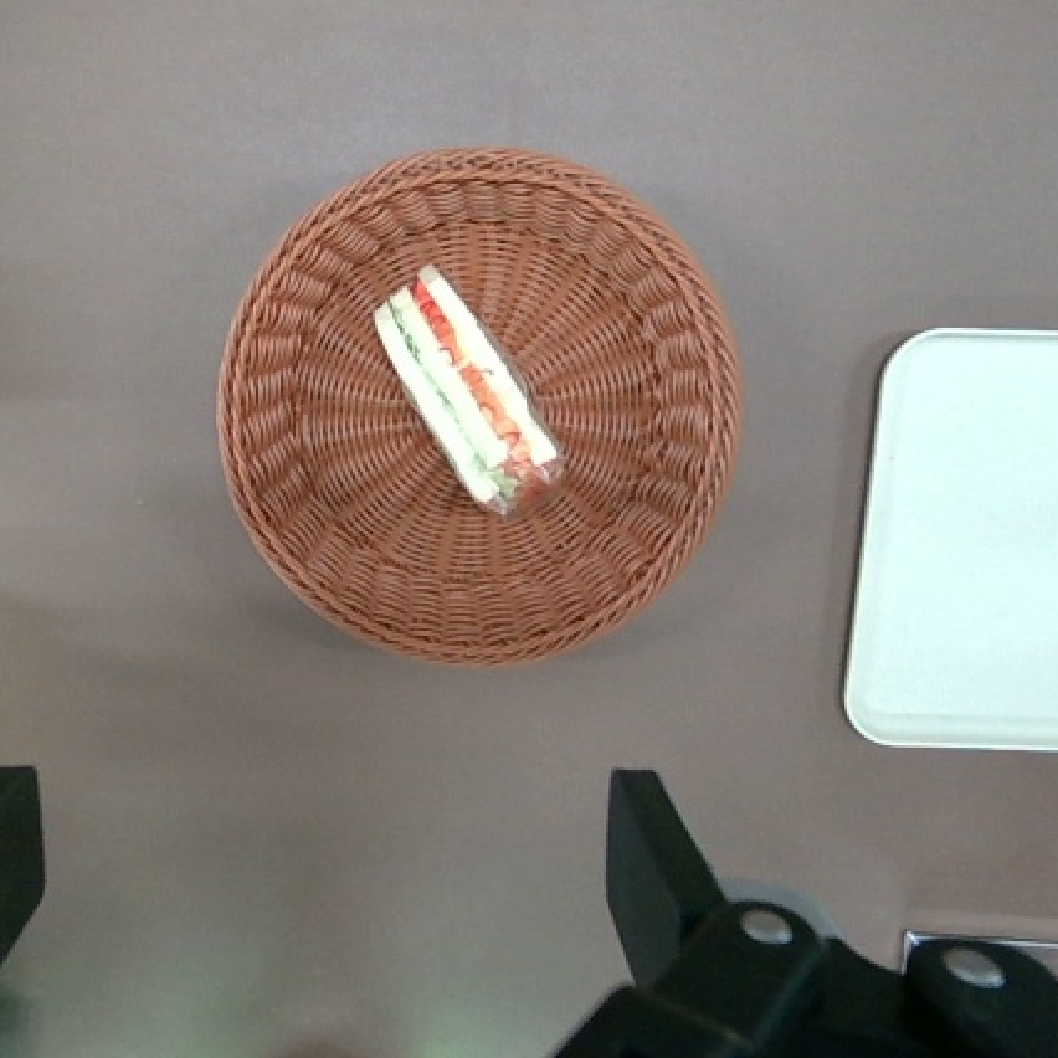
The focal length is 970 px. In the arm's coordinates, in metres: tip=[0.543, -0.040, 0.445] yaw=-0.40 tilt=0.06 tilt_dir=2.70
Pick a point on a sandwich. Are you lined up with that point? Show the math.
Sandwich: pixel (468, 393)
Going straight down, the gripper lands at: (424, 445)
Error right in the image ≈ 0.026 m
Error up in the image ≈ 0.039 m
Image right, in the arm's axes = (cos(yaw), sin(yaw)) = (cos(-0.40), sin(-0.40)) = (0.921, -0.389)
Image up, in the arm's axes = (-sin(yaw), cos(yaw)) = (0.389, 0.921)
Move = error right * image right + error up * image up = 0.026 * (0.921, -0.389) + 0.039 * (0.389, 0.921) = (0.039, 0.026) m
Goal = tip + move = (0.543, -0.040) + (0.039, 0.026) = (0.582, -0.014) m
Length of the move = sqrt(0.039^2 + 0.026^2) = 0.047 m
Lined up (within 0.02 m)? 0.047 >= 0.02, so no
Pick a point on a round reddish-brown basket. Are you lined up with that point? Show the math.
Round reddish-brown basket: pixel (324, 490)
Going straight down, the gripper lands at: (424, 445)
Error right in the image ≈ -0.062 m
Error up in the image ≈ -0.027 m
Image right, in the arm's axes = (cos(yaw), sin(yaw)) = (cos(-0.40), sin(-0.40)) = (0.921, -0.389)
Image up, in the arm's axes = (-sin(yaw), cos(yaw)) = (0.389, 0.921)
Move = error right * image right + error up * image up = -0.062 * (0.921, -0.389) + (-0.027) * (0.389, 0.921) = (-0.068, -0.001) m
Goal = tip + move = (0.543, -0.040) + (-0.068, -0.001) = (0.475, -0.041) m
Length of the move = sqrt((-0.068)^2 + (-0.001)^2) = 0.068 m
Lined up (within 0.02 m)? 0.068 >= 0.02, so no
